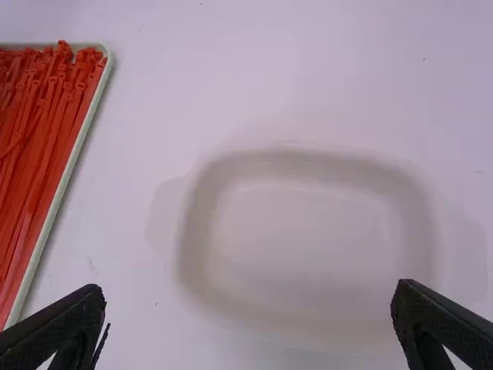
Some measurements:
the white rectangular plastic dish at pixel (307,232) distance along gripper axis = 14.3 centimeters
the pale-rimmed tray at pixel (72,164) left-right offset from the jaws = left: 18.2 centimeters
left/right shift for the white rectangular plastic dish at pixel (307,232) = right: 4.9 centimeters
forward end effector travel left to the pale-rimmed tray at pixel (72,164) = 21.8 centimeters
